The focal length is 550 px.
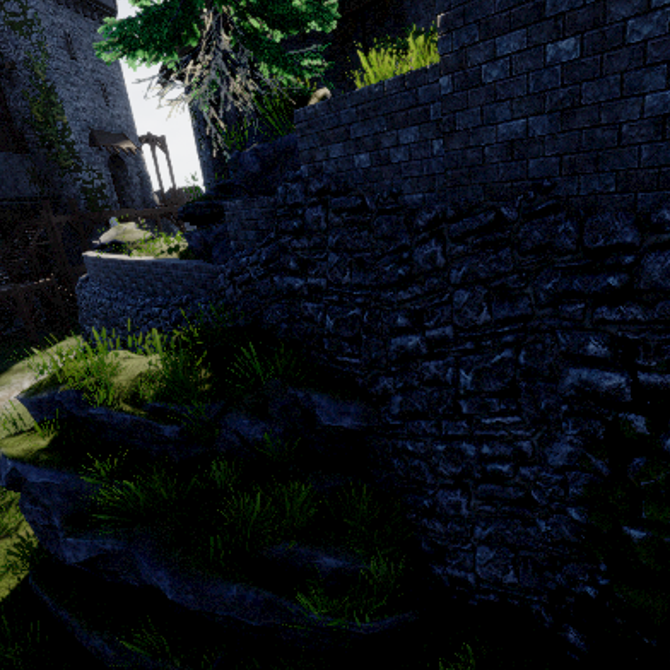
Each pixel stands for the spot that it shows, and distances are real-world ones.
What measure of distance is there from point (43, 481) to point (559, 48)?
8.50m

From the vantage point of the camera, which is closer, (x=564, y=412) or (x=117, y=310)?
(x=564, y=412)

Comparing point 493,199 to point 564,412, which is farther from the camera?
point 493,199

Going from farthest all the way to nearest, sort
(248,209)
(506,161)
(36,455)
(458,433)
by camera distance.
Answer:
(248,209), (36,455), (458,433), (506,161)

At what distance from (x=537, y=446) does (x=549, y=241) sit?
2128mm

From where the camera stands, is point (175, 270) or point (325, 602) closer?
point (325, 602)

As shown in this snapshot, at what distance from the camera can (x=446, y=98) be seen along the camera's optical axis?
6313 millimetres

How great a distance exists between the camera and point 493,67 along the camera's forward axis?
5.76 metres

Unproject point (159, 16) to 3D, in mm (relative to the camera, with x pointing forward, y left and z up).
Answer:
(11094, 3123, 5676)

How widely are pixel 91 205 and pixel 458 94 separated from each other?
40.3 m

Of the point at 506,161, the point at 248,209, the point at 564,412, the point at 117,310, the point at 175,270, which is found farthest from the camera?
the point at 117,310

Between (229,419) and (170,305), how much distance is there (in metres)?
7.59

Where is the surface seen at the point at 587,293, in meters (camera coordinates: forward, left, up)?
(5.14, -2.41, 0.37)

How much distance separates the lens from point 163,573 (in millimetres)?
6667

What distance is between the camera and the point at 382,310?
7.72m

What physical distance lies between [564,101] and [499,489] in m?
3.98

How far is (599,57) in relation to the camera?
4.88 metres

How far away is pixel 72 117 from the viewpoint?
134ft

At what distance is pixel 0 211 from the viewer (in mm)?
34940

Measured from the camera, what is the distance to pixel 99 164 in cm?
4315

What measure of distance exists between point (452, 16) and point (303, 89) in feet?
24.1

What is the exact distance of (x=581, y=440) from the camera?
17.2 feet

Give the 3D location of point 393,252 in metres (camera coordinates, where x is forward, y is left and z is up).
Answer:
(7.41, -0.81, 1.04)
